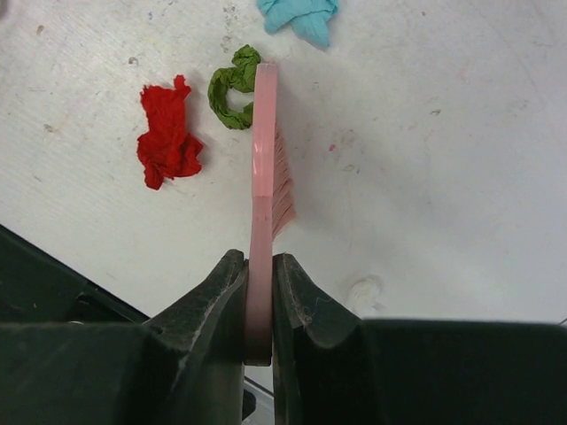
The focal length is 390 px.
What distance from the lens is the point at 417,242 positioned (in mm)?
310

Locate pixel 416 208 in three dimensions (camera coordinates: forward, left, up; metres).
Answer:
(0.298, -0.102, 0.003)

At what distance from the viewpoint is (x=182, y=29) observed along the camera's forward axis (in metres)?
0.25

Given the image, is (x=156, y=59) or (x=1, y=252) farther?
(x=1, y=252)

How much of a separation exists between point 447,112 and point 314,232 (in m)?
0.13

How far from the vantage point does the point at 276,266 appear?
0.397ft

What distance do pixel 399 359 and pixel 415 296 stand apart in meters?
0.32

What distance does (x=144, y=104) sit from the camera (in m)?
0.26

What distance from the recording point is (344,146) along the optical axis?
0.28 m

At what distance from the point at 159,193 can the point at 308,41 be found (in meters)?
0.15

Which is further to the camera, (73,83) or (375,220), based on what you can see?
(375,220)

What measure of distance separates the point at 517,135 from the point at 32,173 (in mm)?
358

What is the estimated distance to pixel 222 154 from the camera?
279 mm

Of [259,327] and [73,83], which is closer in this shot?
[259,327]

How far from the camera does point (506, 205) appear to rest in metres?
0.30

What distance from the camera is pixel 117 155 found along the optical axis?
0.28 meters

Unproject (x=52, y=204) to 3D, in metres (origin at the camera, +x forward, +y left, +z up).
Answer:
(0.294, 0.182, 0.007)

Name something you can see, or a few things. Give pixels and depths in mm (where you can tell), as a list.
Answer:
- red scrap (168, 135): 263 mm
- pink brush (264, 160)
- light blue scrap (299, 16)
- green scrap (230, 86): 258 mm
